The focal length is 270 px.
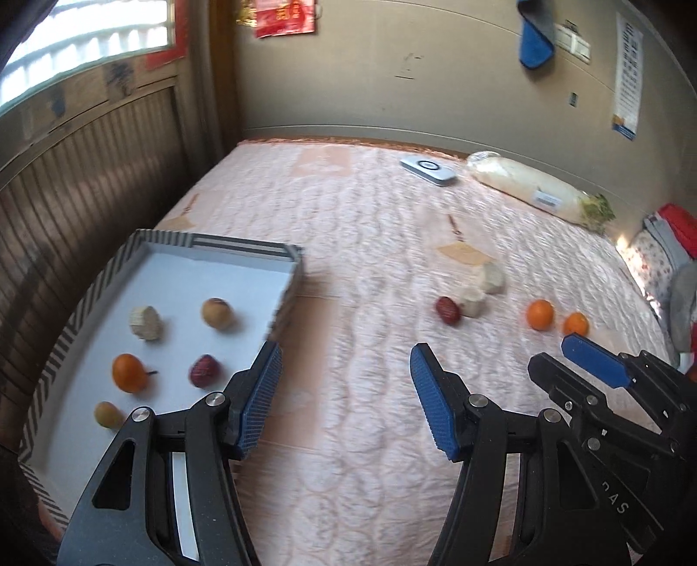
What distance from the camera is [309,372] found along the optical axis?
0.194m

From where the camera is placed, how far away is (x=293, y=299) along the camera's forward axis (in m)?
0.228

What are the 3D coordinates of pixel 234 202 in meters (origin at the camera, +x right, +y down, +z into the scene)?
(-0.160, -0.120, 0.355)

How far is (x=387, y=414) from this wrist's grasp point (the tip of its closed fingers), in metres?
0.079

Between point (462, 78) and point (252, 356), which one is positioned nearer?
point (252, 356)

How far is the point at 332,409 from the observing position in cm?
17.5

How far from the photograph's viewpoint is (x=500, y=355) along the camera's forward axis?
0.673 feet

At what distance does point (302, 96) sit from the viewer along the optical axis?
0.602 m

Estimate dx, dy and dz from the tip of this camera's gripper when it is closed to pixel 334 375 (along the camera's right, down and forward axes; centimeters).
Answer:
(-0.7, 3.4, 6.3)

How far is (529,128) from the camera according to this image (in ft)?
1.882

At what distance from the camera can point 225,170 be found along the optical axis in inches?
17.15

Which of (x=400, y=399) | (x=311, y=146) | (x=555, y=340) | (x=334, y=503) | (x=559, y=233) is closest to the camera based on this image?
(x=334, y=503)

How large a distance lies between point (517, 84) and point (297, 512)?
0.962 metres

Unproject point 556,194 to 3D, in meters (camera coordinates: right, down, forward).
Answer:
(0.377, -0.159, 0.346)

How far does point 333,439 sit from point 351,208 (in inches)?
10.82

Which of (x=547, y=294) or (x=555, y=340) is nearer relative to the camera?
(x=555, y=340)

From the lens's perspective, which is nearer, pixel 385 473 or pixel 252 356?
pixel 385 473

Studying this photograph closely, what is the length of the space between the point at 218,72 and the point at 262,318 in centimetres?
67.3

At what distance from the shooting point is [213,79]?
468 mm

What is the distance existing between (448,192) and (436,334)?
0.901 feet

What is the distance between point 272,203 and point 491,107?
688 millimetres

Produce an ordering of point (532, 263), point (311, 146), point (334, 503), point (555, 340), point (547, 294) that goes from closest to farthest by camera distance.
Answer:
point (334, 503) < point (555, 340) < point (547, 294) < point (532, 263) < point (311, 146)

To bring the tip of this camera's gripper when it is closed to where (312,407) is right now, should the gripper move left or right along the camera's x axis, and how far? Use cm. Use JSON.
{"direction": "left", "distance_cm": 2.3}

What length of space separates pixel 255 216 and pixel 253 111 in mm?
532

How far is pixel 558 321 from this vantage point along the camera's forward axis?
0.230 metres

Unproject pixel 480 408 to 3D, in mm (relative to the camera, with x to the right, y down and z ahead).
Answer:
(42, 39, 69)

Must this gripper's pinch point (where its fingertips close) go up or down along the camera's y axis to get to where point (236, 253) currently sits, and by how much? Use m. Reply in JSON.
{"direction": "up", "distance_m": 0.066}
